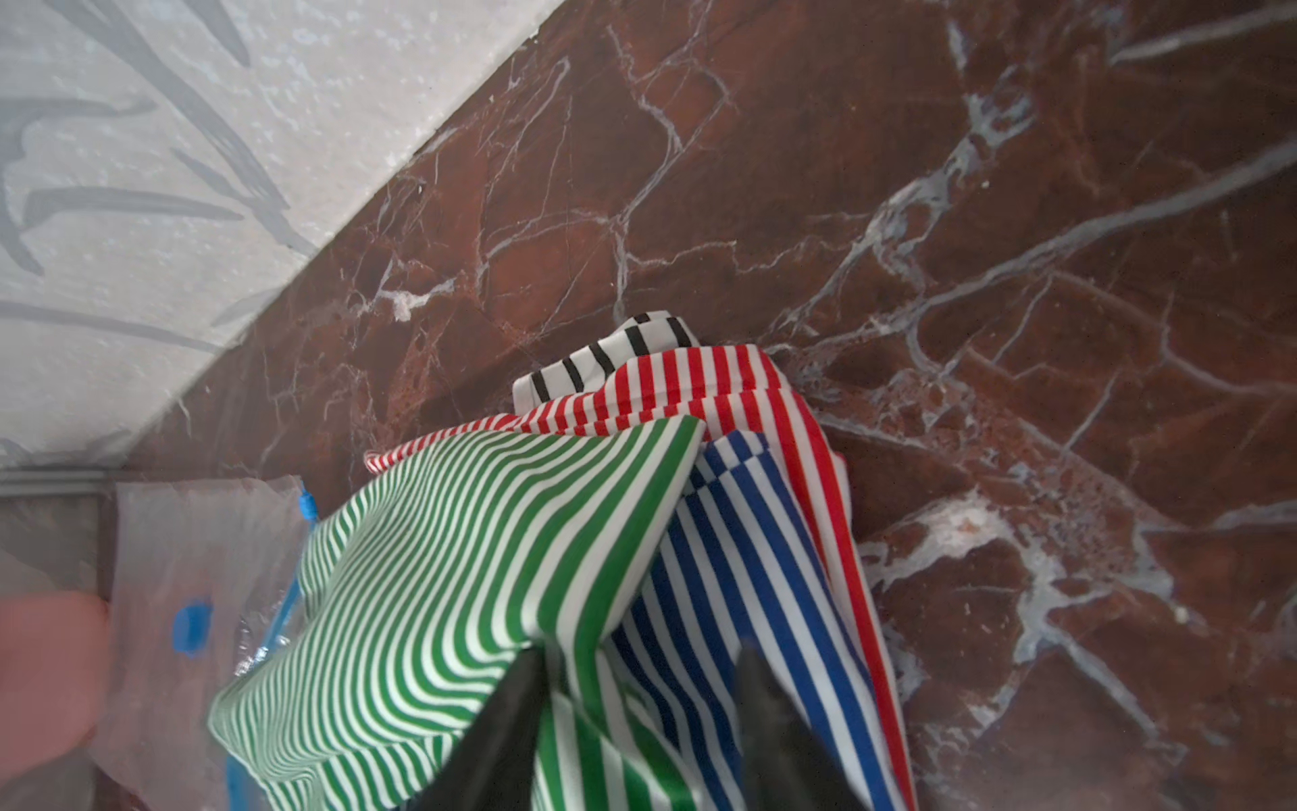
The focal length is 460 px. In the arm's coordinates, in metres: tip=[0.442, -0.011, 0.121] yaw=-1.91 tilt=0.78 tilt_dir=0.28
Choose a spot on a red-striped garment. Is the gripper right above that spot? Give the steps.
Red-striped garment: at (723, 384)
Going straight down, the gripper lands at: (716, 612)
Offset right in the picture: about -0.004 m
Offset up in the picture: about 0.069 m
Picture right, in the arm's axes = (cos(yaw), sin(yaw)) = (cos(-1.91), sin(-1.91)) = (-0.333, -0.943)
Picture up, in the arm's axes = (-sin(yaw), cos(yaw)) = (0.943, -0.333)
Move = offset right * picture right + offset up * picture up = -0.004 * (-0.333, -0.943) + 0.069 * (0.943, -0.333) = (0.066, -0.019) m
Goal = tip + move = (0.442, -0.011) + (0.066, -0.019) = (0.508, -0.030) m
Length of the move = sqrt(0.066^2 + (-0.019)^2) = 0.069 m
Lined up (within 0.02 m)? 0.069 >= 0.02, so no
